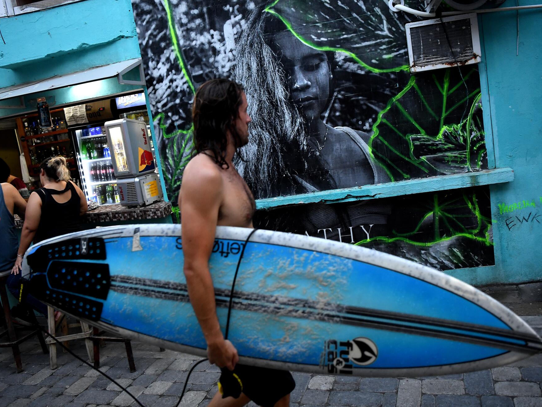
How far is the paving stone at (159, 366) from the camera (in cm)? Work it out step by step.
Edge pixels: (144, 372), (174, 360)
Actual size ~ 29.0 cm
Size in the image = sqrt((174 - 144)**2 + (372 - 360)**2) = 32 px
Focal length ~ 440 px
Distance from the camera = focal length * actual size / size in the image = 440 * 29.0 / 32 = 398.8 cm
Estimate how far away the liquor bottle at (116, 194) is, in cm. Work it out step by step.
Edge pixels: (114, 184), (118, 203)
Actual size ~ 31.6 cm
Size in the image = sqrt((118 - 114)**2 + (203 - 184)**2) = 19 px
Distance from the camera = focal length * actual size / size in the image = 440 * 31.6 / 19 = 731.8 cm
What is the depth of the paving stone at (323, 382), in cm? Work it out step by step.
Edge pixels: (309, 381), (333, 383)
Actual size ~ 18.7 cm
Size in the image = sqrt((333 - 309)**2 + (383 - 381)**2) = 24 px
Distance from the camera = focal length * actual size / size in the image = 440 * 18.7 / 24 = 342.8 cm
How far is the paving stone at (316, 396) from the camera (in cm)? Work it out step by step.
Edge pixels: (302, 397), (328, 398)
Actual size ~ 18.3 cm
Size in the image = sqrt((328 - 302)**2 + (398 - 397)**2) = 26 px
Distance from the camera = focal length * actual size / size in the image = 440 * 18.3 / 26 = 309.7 cm
